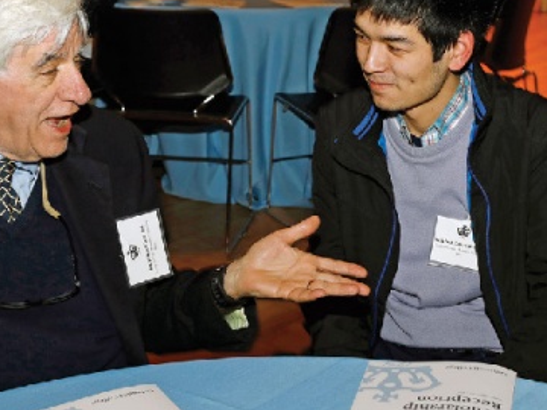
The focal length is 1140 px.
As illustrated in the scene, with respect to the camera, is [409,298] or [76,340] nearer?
[76,340]

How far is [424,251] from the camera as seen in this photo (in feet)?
7.99

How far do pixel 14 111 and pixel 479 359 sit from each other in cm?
111

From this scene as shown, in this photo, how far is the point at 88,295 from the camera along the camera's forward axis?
2.09m

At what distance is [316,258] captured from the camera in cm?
206

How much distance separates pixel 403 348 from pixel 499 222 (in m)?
0.34

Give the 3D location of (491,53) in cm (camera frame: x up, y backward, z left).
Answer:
(73, -545, -105)

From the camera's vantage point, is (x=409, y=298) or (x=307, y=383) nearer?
(x=307, y=383)

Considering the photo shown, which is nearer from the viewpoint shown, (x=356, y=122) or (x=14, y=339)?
(x=14, y=339)

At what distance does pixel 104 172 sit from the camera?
6.95 ft

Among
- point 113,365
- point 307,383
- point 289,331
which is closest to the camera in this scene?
point 307,383

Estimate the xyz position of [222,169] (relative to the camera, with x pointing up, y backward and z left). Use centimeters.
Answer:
(17, -540, 24)

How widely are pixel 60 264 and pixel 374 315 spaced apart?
0.74 m

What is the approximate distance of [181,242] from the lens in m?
4.91

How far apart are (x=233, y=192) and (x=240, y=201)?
59 mm

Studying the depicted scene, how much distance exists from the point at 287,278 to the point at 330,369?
26cm

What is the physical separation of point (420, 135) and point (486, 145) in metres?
0.15

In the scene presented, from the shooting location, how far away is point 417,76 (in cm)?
237

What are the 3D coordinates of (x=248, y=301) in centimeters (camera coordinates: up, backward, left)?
(-18, -209, 5)

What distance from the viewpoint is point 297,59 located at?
513cm

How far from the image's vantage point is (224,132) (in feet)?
17.3

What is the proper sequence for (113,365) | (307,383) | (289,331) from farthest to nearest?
(289,331), (113,365), (307,383)

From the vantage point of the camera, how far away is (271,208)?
5.35 meters
